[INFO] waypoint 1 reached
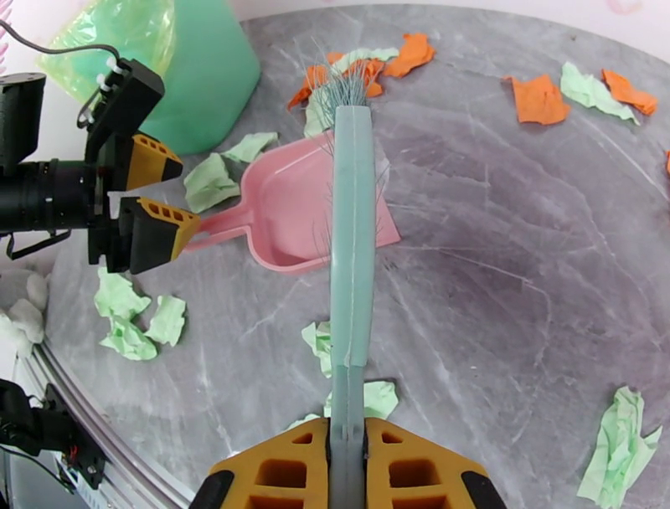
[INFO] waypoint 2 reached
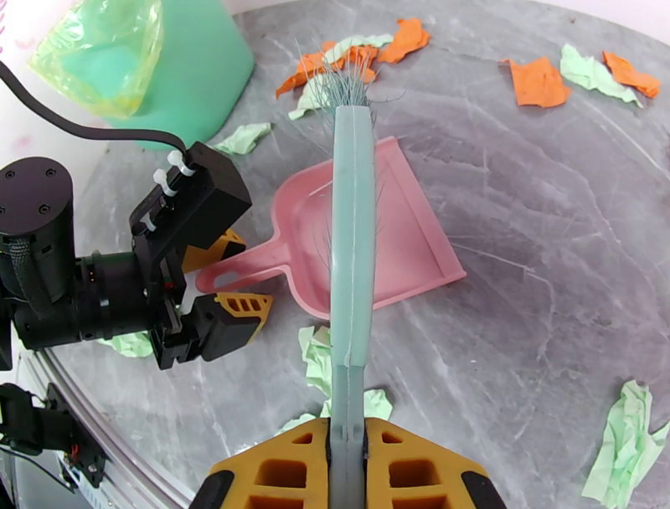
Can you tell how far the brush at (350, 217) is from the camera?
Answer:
7.5 cm
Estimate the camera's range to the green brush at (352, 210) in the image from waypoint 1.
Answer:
7.6 cm
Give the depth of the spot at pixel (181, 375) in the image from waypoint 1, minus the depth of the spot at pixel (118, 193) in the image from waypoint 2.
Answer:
-14.2 cm
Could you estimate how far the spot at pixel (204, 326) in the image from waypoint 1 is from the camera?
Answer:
32.8 cm
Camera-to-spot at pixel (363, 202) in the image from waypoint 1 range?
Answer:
7.6 cm
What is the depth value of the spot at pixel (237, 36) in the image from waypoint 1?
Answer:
37.7 cm
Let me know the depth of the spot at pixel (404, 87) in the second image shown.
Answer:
34.1 cm
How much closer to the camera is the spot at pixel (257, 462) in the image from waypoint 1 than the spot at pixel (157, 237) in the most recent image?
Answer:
12.9 cm
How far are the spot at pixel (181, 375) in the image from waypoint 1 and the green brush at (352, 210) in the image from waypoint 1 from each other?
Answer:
31.8 cm
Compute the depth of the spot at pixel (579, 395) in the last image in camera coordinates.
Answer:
19.6 cm
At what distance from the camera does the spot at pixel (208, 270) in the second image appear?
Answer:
27.5 cm
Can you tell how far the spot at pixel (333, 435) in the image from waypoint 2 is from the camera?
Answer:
7.4 cm
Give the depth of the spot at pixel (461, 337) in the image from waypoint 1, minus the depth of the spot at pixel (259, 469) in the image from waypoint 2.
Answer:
18.9 cm
